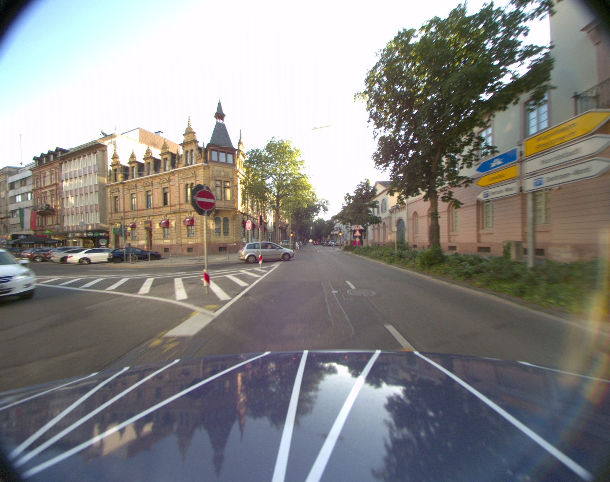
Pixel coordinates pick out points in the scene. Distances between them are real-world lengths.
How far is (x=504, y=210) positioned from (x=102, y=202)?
45017 mm

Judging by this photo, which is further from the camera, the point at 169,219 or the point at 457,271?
the point at 169,219

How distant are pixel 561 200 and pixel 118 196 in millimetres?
42850

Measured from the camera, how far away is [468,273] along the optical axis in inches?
295

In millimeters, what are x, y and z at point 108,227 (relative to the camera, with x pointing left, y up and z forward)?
(28937, 2265, 31286)

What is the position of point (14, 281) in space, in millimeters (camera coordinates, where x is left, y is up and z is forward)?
(8141, -1067, 5967)

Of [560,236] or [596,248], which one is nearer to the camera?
[596,248]

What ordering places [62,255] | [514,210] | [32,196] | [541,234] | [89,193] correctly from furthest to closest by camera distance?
1. [32,196]
2. [89,193]
3. [62,255]
4. [514,210]
5. [541,234]

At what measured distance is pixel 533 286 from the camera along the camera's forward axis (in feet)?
17.1

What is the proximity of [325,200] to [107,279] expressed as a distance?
34.8 metres

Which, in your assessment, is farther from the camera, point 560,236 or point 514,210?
point 514,210

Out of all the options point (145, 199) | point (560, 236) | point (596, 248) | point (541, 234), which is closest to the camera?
point (596, 248)

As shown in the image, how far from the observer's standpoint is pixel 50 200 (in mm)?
38312

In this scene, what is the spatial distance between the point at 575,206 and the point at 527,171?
235 inches

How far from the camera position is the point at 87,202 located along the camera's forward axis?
32.5 meters

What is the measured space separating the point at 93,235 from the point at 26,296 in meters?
31.5

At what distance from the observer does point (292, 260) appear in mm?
17558

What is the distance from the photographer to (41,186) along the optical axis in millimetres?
39521

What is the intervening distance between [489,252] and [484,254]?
313 mm

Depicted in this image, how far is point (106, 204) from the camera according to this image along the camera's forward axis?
102ft

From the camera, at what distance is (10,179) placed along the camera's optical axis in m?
45.7

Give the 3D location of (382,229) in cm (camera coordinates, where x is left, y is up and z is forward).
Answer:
(-1202, 222, 3384)

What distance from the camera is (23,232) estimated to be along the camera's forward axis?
142 feet
